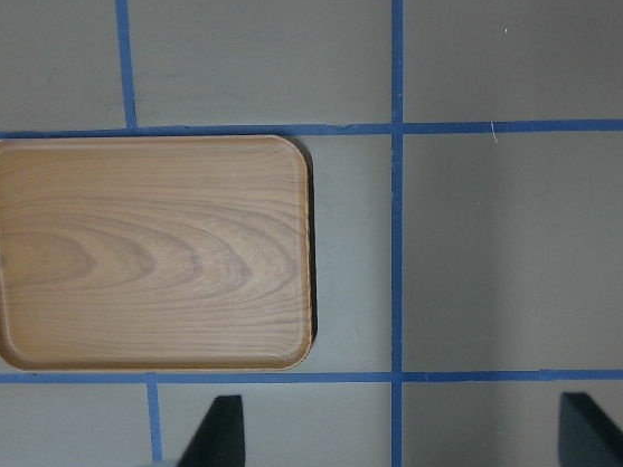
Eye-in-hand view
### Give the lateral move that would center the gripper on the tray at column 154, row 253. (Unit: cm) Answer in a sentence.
The left/right gap between the gripper fingers and the tray at column 154, row 253 measures 20.6 cm to the left.

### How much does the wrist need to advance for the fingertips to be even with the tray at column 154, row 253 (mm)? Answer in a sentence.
The axial distance from the jaws to the tray at column 154, row 253 is 334 mm.

